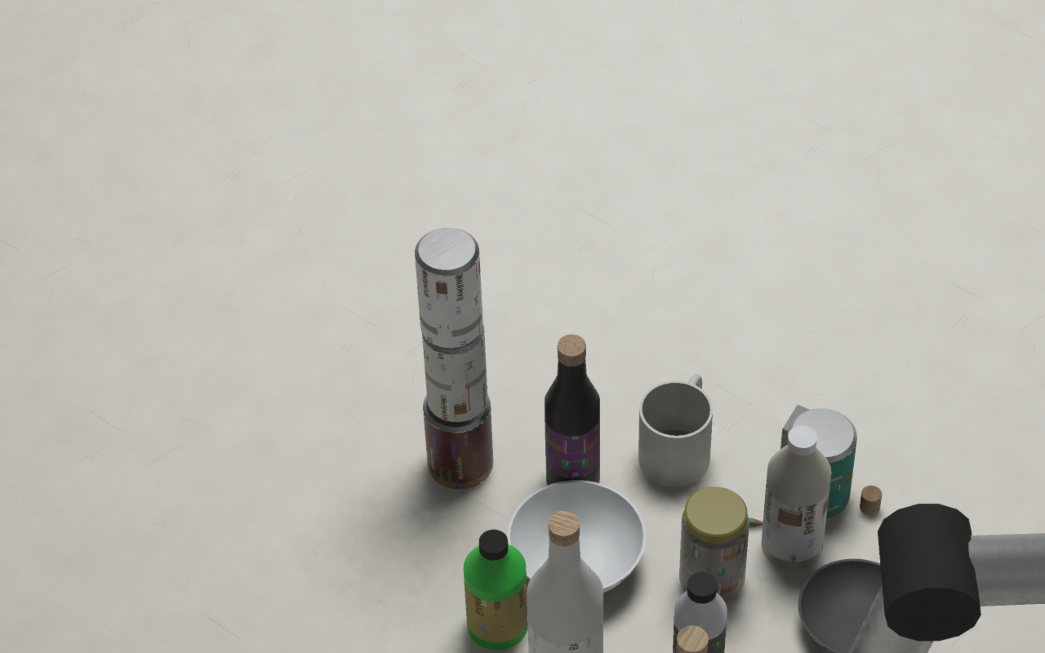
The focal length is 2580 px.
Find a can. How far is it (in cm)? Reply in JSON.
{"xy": [456, 379], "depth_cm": 273.1}
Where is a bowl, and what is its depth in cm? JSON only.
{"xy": [600, 528], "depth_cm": 281.7}
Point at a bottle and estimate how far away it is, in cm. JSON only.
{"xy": [495, 593], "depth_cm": 264.9}
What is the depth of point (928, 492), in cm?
285.2
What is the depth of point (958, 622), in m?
2.229
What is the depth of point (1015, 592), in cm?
224.7
